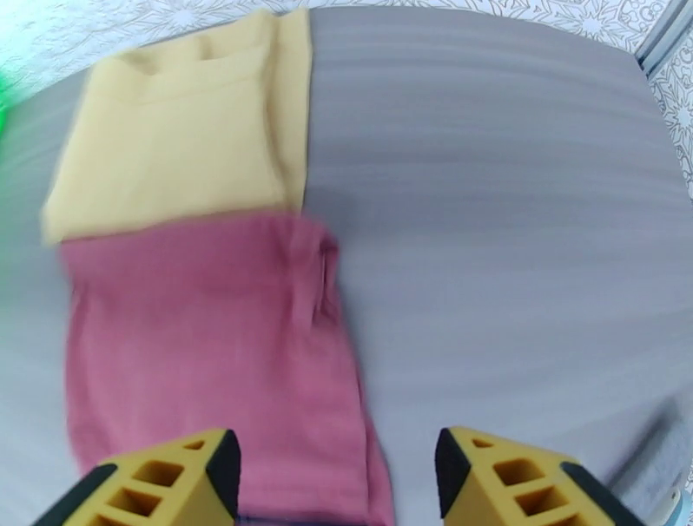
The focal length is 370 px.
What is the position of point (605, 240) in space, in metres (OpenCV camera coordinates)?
(0.210, -0.018, 0.238)

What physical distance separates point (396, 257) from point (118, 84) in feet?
0.959

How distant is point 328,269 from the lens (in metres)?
0.230

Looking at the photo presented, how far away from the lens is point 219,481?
71 mm

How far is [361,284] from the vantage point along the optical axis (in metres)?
0.242

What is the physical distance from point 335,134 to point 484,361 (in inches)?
7.69

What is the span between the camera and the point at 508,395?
22.0cm

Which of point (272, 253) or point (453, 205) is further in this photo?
point (453, 205)

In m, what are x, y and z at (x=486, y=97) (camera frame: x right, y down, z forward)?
(0.118, -0.139, 0.268)

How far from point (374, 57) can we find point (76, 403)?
0.401 m

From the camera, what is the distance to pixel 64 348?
24.3 centimetres

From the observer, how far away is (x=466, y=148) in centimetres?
25.8

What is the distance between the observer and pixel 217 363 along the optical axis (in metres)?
0.226

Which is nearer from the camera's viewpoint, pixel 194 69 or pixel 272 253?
pixel 272 253

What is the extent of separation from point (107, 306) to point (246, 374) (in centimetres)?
12.7

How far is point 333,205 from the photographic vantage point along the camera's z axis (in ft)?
0.833

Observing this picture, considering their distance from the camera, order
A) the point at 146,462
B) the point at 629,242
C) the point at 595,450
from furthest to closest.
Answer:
the point at 629,242 → the point at 595,450 → the point at 146,462

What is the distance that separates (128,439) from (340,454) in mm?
170

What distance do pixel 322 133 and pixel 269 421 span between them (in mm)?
210

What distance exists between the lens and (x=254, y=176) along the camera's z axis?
0.231m

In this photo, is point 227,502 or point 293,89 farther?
point 293,89

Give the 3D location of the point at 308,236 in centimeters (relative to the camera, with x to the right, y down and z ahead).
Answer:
(-2.3, -1.6, 21.9)

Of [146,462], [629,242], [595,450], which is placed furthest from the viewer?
[629,242]
